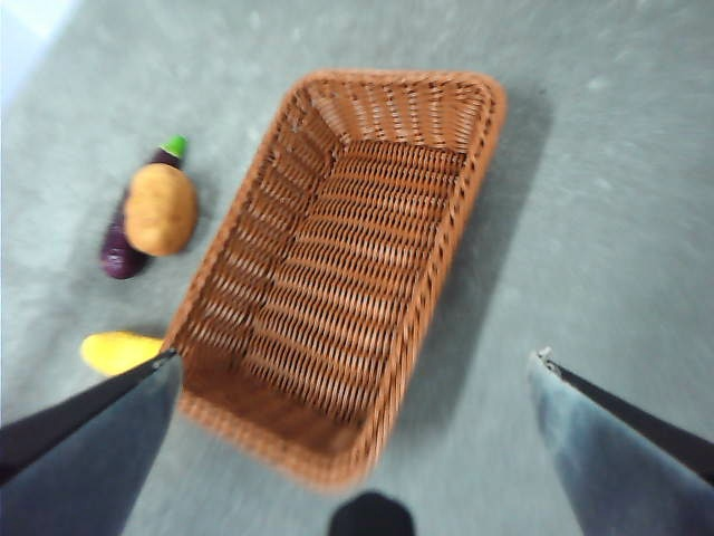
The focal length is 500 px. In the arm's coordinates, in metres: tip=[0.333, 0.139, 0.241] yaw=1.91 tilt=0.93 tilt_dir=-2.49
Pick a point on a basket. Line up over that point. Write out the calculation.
Basket: pixel (336, 257)
Where the gripper would land: (497, 467)
Offset right in the picture ≈ -0.105 m
Offset up in the picture ≈ 0.158 m
Picture right, in the arm's axes = (cos(yaw), sin(yaw)) = (cos(1.91), sin(1.91)) = (-0.333, 0.943)
Picture up, in the arm's axes = (-sin(yaw), cos(yaw)) = (-0.943, -0.333)
Move = offset right * picture right + offset up * picture up = -0.105 * (-0.333, 0.943) + 0.158 * (-0.943, -0.333) = (-0.114, -0.152) m
Goal = tip + move = (0.333, 0.139) + (-0.114, -0.152) = (0.219, -0.013) m
Length of the move = sqrt((-0.114)^2 + (-0.152)^2) = 0.190 m
Lined up before the move (within 0.02 m)? 0.190 >= 0.02, so no
